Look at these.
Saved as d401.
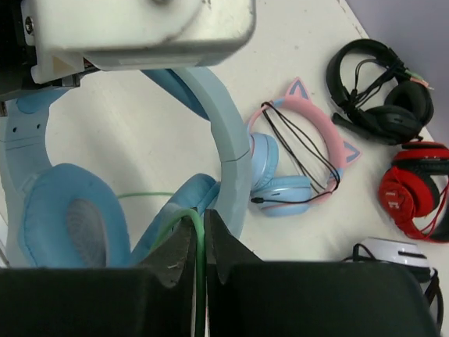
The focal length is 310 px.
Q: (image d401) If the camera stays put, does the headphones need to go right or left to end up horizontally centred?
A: Left.
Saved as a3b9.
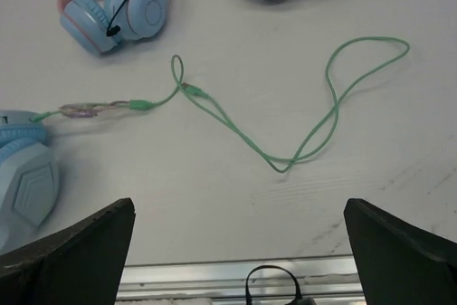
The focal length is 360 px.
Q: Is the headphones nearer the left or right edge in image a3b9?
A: Left.
